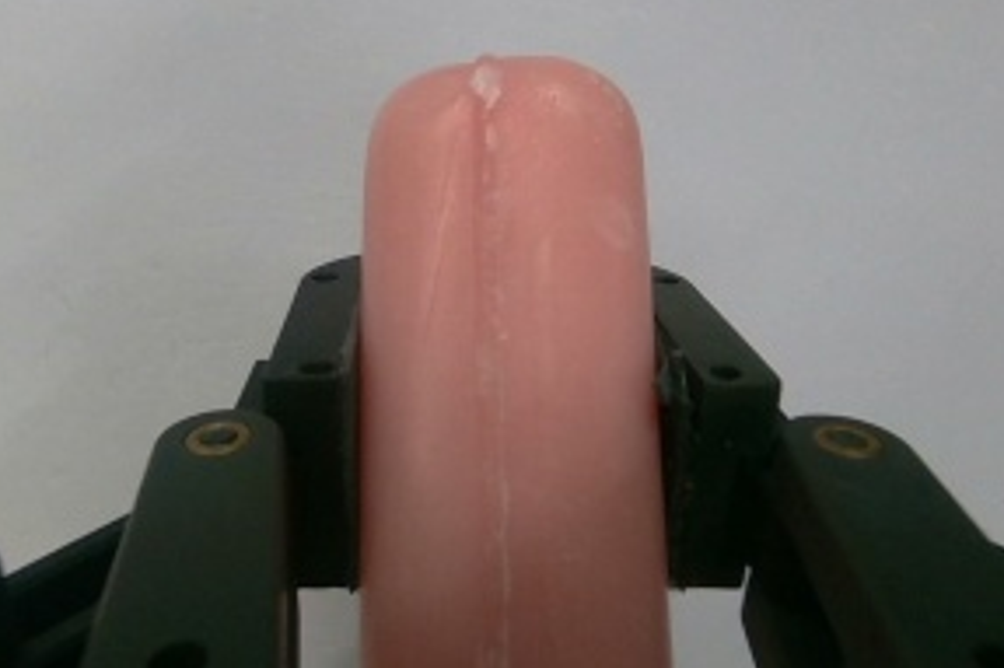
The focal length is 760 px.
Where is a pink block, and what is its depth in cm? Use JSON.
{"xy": [515, 550], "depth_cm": 7.5}
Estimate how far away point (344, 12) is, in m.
0.18
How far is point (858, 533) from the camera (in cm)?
6.3
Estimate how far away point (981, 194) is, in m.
0.17
